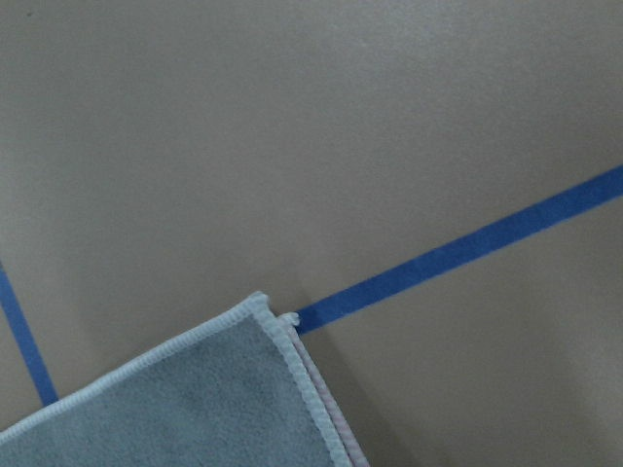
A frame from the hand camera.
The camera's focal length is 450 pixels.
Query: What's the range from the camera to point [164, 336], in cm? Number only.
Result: 20.4
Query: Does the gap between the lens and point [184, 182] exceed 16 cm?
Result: Yep
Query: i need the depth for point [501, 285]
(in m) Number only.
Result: 0.171
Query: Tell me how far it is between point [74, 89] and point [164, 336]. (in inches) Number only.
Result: 4.9
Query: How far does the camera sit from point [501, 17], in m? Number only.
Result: 0.169
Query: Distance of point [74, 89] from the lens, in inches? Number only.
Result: 8.4
